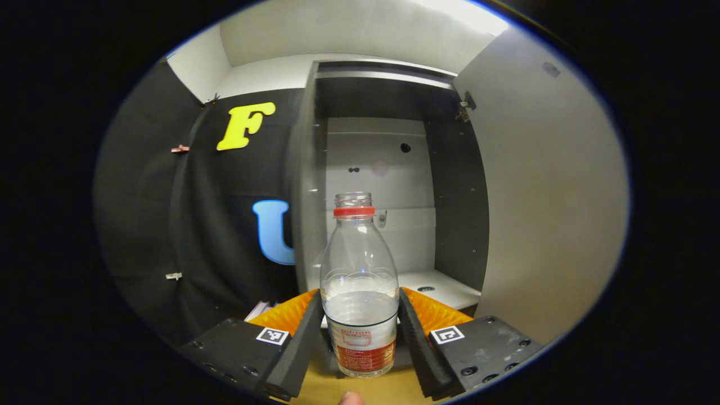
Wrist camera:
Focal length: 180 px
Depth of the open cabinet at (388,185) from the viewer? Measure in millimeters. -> 566 mm.
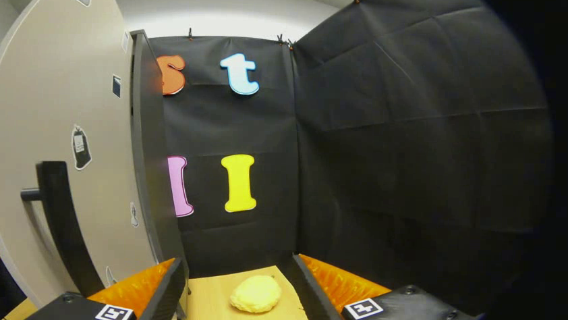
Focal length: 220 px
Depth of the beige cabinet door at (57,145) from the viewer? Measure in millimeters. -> 94 mm.
